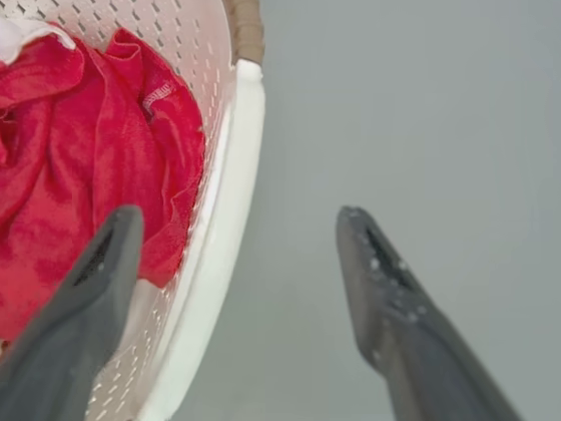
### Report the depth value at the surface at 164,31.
10.0 in or so.

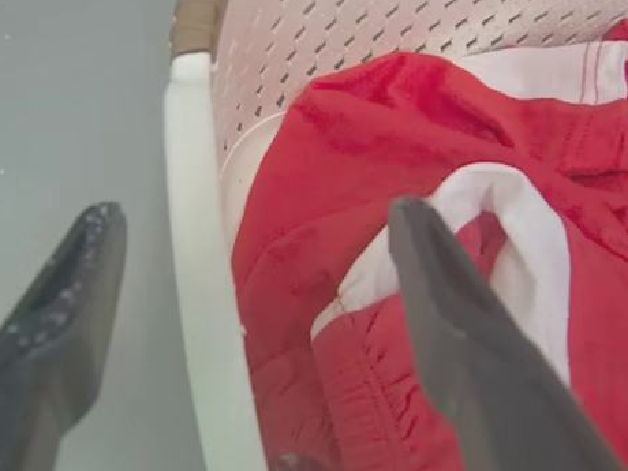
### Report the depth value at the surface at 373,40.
11.1 in or so.

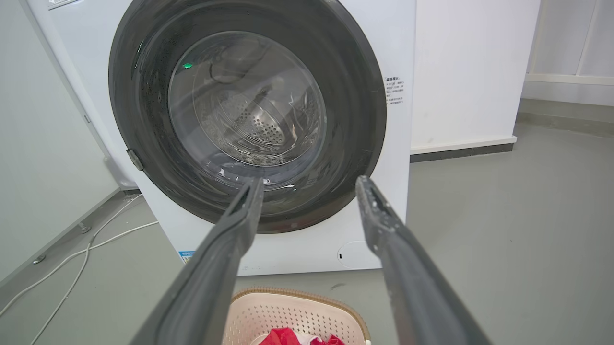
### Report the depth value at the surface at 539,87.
47.5 in or so.

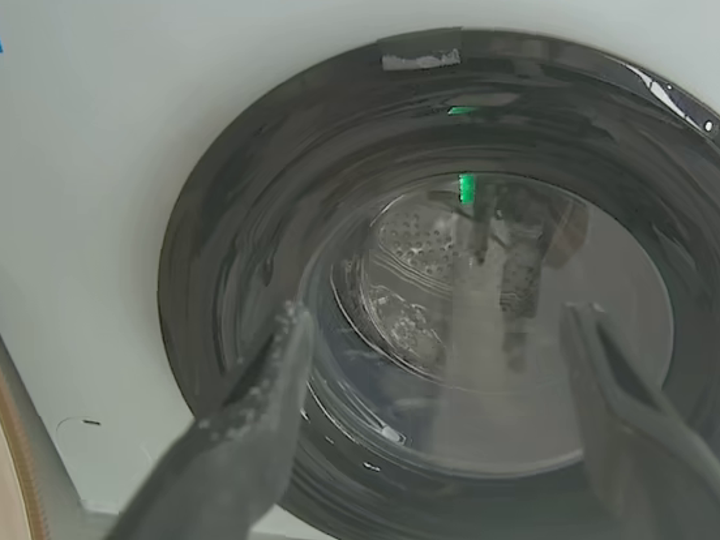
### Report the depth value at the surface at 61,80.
19.6 in or so.

